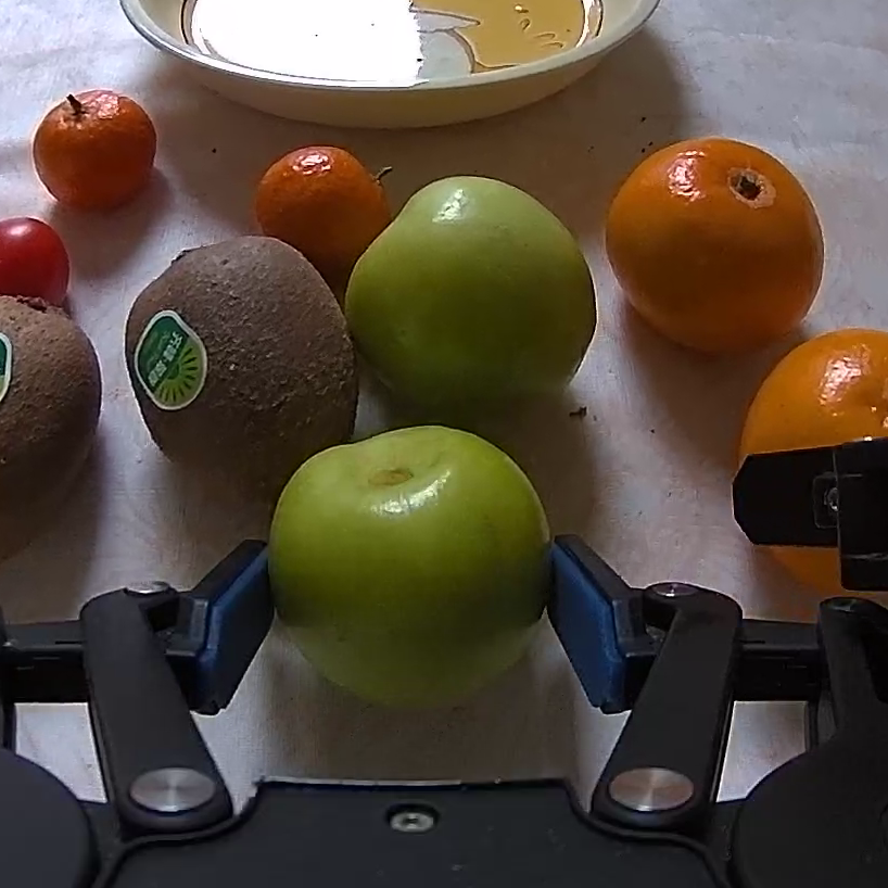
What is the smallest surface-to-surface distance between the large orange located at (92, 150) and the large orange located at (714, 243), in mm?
134
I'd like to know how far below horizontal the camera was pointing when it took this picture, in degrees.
63
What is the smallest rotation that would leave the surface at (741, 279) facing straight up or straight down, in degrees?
54
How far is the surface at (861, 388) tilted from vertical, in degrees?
66
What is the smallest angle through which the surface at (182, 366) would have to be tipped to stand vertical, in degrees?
56
